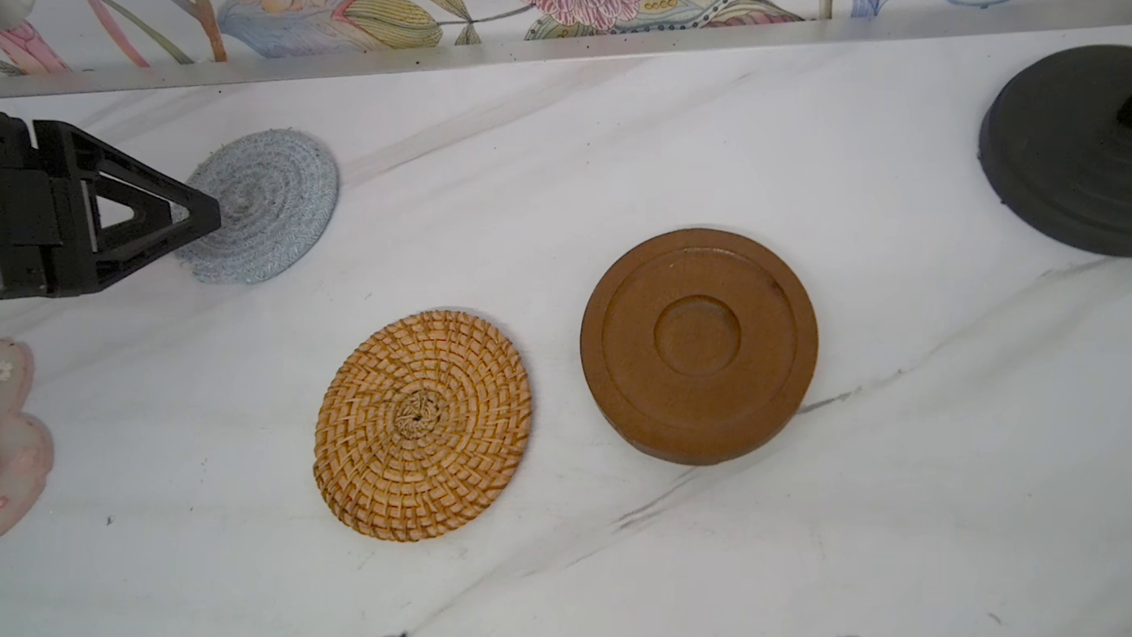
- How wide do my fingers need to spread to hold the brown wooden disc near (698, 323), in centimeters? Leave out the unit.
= 10.9
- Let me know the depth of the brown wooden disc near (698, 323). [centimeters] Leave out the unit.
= 26.2
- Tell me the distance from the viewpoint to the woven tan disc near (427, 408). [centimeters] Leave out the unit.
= 26.4
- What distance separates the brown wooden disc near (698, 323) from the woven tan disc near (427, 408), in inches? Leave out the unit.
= 5.4
